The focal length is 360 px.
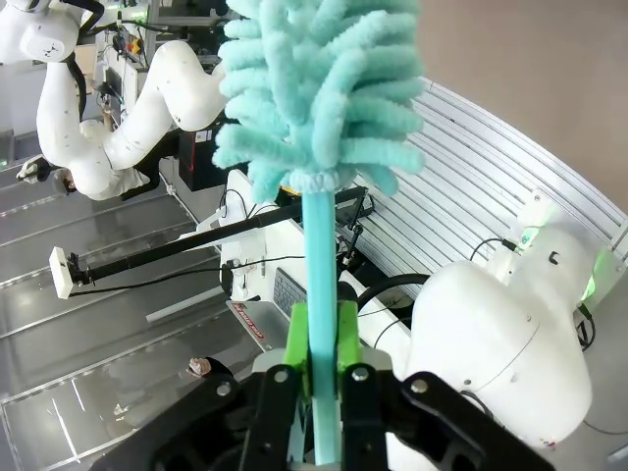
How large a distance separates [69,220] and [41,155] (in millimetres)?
1895

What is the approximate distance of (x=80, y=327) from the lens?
2.567 m

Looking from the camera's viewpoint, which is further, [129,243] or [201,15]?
[129,243]

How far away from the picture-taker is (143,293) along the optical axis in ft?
9.926

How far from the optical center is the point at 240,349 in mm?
2980

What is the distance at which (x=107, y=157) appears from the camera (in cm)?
78.3

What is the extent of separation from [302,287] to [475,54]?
0.770 meters

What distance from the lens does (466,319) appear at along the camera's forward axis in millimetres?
331

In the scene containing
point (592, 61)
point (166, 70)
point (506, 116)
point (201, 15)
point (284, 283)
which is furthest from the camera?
point (201, 15)

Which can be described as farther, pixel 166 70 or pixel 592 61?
pixel 166 70

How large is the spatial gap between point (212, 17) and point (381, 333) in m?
2.209

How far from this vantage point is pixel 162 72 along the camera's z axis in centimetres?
69.4

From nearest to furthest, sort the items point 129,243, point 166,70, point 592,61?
point 592,61 < point 166,70 < point 129,243

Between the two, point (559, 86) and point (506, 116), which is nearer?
point (559, 86)

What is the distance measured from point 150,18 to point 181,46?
4.793ft

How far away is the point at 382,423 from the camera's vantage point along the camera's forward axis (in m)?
0.082

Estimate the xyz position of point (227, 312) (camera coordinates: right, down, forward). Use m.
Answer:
(-0.798, 0.643, 3.179)

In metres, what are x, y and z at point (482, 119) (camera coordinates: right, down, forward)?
(0.328, -0.241, 0.604)

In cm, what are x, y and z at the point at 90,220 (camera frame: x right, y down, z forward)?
(-254.2, -26.2, 349.1)

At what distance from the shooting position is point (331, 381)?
0.122 metres

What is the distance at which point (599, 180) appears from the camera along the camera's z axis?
369 millimetres

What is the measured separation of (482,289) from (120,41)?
2.740 metres

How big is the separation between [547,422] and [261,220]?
51.1 centimetres
